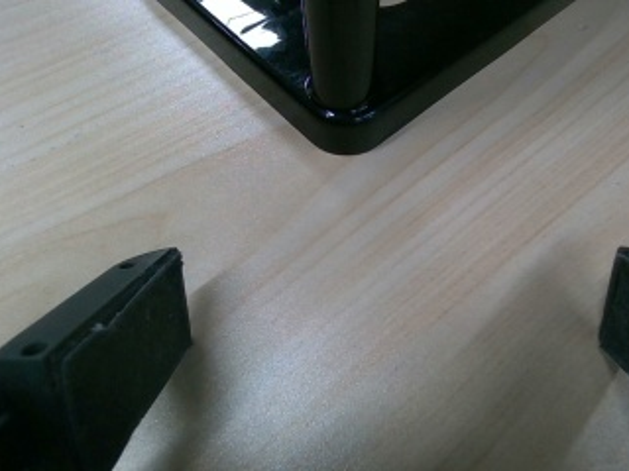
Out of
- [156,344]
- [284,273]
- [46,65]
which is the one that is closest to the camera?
[156,344]

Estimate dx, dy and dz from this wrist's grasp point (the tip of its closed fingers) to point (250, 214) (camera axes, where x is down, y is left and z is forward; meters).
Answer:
(-0.013, 0.036, 0.001)

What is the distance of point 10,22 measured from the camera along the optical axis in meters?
0.15

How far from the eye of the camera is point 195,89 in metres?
0.13

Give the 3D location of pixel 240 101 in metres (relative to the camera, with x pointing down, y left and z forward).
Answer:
(-0.040, 0.022, 0.130)

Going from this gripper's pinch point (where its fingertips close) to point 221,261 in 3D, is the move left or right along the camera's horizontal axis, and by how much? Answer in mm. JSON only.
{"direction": "left", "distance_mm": 43}

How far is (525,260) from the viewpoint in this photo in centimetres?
10.1

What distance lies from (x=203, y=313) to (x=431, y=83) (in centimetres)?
8.5

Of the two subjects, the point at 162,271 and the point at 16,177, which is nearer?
the point at 162,271

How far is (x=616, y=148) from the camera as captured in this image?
114 mm

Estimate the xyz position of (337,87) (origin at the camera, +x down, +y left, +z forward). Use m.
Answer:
(-0.037, -0.006, 0.105)

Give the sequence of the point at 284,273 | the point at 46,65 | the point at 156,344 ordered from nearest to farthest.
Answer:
the point at 156,344 < the point at 284,273 < the point at 46,65

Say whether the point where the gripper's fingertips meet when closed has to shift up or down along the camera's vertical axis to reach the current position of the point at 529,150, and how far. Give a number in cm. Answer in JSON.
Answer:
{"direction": "up", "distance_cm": 3.2}

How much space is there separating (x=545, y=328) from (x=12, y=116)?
0.518ft

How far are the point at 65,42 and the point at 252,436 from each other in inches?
5.42

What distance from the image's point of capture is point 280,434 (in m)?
0.09

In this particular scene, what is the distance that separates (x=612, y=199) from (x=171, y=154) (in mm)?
121

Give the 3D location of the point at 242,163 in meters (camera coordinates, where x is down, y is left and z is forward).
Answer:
(-0.020, 0.020, 0.120)

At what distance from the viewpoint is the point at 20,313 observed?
0.348 feet

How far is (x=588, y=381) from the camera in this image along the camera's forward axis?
0.09m

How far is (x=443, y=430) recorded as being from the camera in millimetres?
87

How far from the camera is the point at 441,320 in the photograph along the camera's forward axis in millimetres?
97

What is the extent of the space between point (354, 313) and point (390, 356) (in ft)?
0.04

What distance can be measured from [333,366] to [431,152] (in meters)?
0.06

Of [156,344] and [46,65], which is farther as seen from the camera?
[46,65]

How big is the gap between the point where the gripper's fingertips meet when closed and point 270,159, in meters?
0.04

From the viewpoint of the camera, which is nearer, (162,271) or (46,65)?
(162,271)
